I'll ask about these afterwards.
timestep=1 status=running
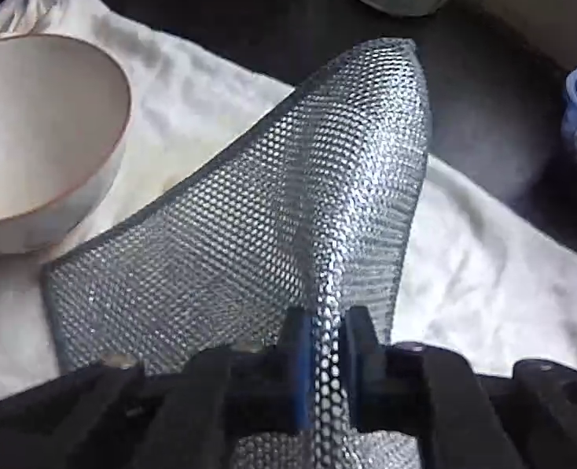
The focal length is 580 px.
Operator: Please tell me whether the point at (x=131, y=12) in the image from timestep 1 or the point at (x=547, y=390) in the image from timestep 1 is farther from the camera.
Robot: The point at (x=131, y=12) in the image from timestep 1.
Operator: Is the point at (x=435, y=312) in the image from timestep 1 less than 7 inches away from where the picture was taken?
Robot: No.
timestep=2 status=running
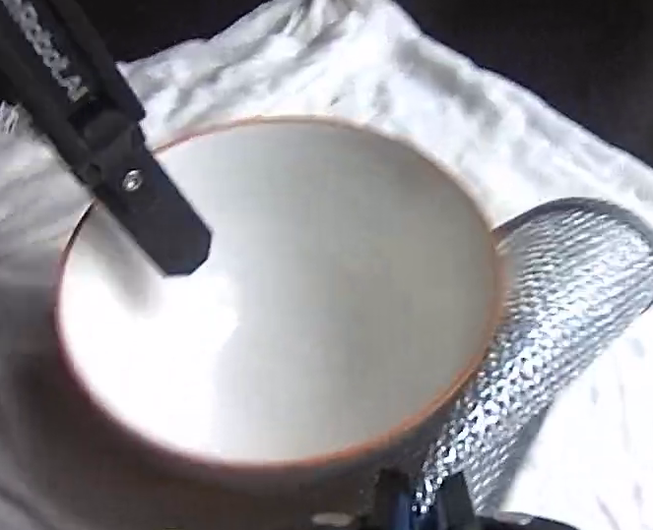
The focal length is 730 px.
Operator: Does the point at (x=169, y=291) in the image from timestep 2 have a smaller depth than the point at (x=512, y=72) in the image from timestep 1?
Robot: Yes.
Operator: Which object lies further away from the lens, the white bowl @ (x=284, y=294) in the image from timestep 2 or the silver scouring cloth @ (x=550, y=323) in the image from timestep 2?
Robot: The white bowl.
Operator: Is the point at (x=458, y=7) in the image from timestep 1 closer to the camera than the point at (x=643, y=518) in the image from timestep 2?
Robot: No.
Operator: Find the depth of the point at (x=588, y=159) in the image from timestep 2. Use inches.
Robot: 11.8 inches.
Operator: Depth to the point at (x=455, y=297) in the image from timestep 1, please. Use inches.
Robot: 10.5 inches.
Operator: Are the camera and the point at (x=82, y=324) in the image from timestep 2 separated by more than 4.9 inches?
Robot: Yes.
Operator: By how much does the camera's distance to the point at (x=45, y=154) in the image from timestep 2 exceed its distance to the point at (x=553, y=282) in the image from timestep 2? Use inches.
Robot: 5.4 inches.
